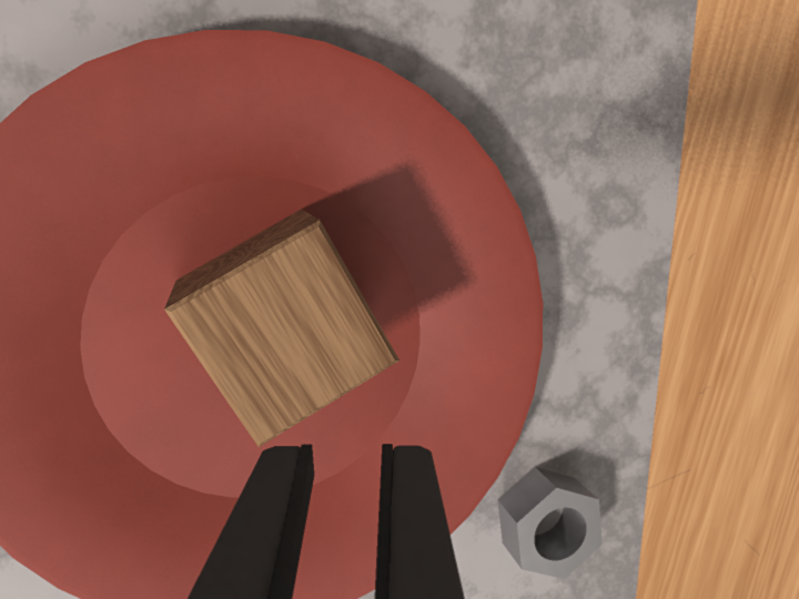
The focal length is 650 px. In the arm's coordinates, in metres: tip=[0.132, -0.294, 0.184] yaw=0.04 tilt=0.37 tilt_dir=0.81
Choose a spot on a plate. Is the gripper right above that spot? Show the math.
Plate: pixel (177, 199)
Where the gripper would land: (294, 333)
Offset right in the picture ≈ -0.035 m
Offset up in the picture ≈ 0.037 m
Picture right, in the arm's axes = (cos(yaw), sin(yaw)) = (cos(0.04), sin(0.04)) = (0.999, 0.040)
Picture up, in the arm's axes = (-sin(yaw), cos(yaw)) = (-0.040, 0.999)
Move = offset right · picture right + offset up · picture up = -0.035 · (0.999, 0.040) + 0.037 · (-0.040, 0.999) = (-0.036, 0.036) m
Target = tip + move = (0.132, -0.294) + (-0.036, 0.036) = (0.096, -0.258) m
Length of the move = √((-0.036)² + 0.036²) = 0.051 m
Lined up (within 0.02 m)? 0.051 ≥ 0.02, so no
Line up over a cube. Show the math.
Cube: pixel (280, 325)
Where the gripper would land: (294, 333)
Offset right in the picture ≈ -0.004 m
Offset up in the picture ≈ 0.002 m
Picture right, in the arm's axes = (cos(yaw), sin(yaw)) = (cos(0.04), sin(0.04)) = (0.999, 0.040)
Picture up, in the arm's axes = (-sin(yaw), cos(yaw)) = (-0.040, 0.999)
Move = offset right · picture right + offset up · picture up = -0.004 · (0.999, 0.040) + 0.002 · (-0.040, 0.999) = (-0.004, 0.002) m
Target = tip + move = (0.132, -0.294) + (-0.004, 0.002) = (0.128, -0.292) m
Length of the move = √((-0.004)² + 0.002²) = 0.004 m
Already lined up (within 0.02 m)? 0.004 < 0.02, so yes
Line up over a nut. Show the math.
Nut: pixel (559, 539)
Where the gripper would land: (294, 333)
Offset right in the picture ≈ 0.118 m
Offset up in the picture ≈ -0.117 m
Picture right, in the arm's axes = (cos(yaw), sin(yaw)) = (cos(0.04), sin(0.04)) = (0.999, 0.040)
Picture up, in the arm's axes = (-sin(yaw), cos(yaw)) = (-0.040, 0.999)
Move = offset right · picture right + offset up · picture up = 0.118 · (0.999, 0.040) + (-0.117) · (-0.040, 0.999) = (0.123, -0.112) m
Target = tip + move = (0.132, -0.294) + (0.123, -0.112) = (0.255, -0.406) m
Length of the move = √(0.123² + (-0.112)²) = 0.166 m
Already lined up (within 0.02 m)? 0.166 ≥ 0.02, so no
